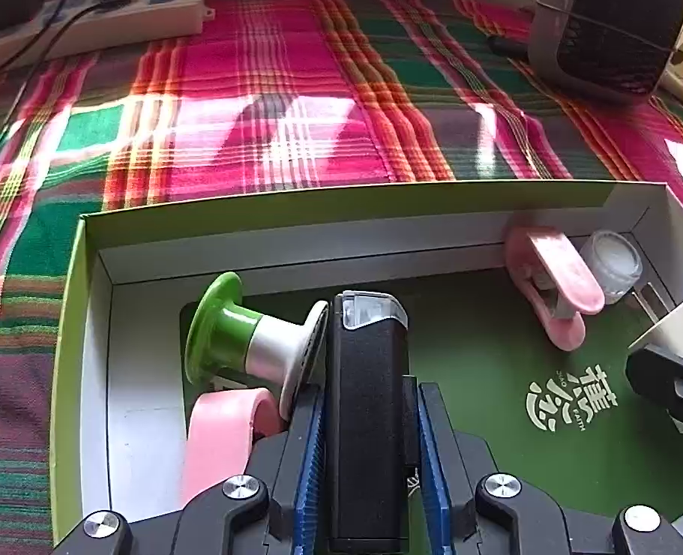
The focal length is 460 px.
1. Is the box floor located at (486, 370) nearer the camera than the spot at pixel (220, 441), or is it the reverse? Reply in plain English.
The spot at pixel (220, 441) is nearer the lens.
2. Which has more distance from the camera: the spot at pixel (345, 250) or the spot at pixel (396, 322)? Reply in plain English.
I think the spot at pixel (345, 250).
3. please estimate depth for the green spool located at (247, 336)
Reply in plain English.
Depth: 11.8 cm.
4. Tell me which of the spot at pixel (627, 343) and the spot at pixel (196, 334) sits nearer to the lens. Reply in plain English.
Should be the spot at pixel (196, 334).
